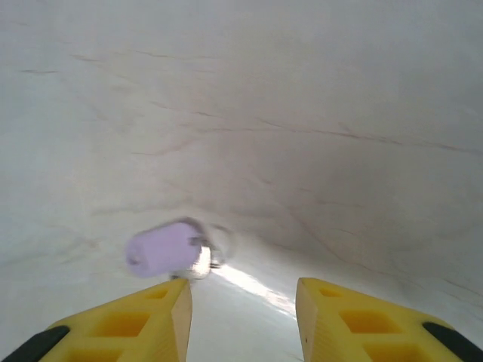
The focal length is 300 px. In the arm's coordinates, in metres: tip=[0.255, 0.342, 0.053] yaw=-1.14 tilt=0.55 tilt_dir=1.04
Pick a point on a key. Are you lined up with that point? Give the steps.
Key: pixel (162, 247)
Where the gripper would land: (273, 259)
Gap right in the image ≈ -0.057 m
Gap up in the image ≈ 0.002 m
Image right, in the arm's axes = (cos(yaw), sin(yaw)) = (cos(-1.14), sin(-1.14)) = (0.418, -0.909)
Image up, in the arm's axes = (-sin(yaw), cos(yaw)) = (0.909, 0.418)
Move = gap right × image right + gap up × image up = -0.057 × (0.418, -0.909) + 0.002 × (0.909, 0.418) = (-0.022, 0.053) m
New position = tip + move = (0.255, 0.342) + (-0.022, 0.053) = (0.233, 0.395) m
Length of the move = √((-0.022)² + 0.053²) = 0.057 m
Lined up (within 0.02 m)? 0.057 ≥ 0.02, so no
